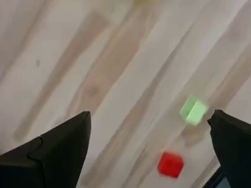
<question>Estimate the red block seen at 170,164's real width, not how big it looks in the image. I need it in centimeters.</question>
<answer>4 centimeters</answer>
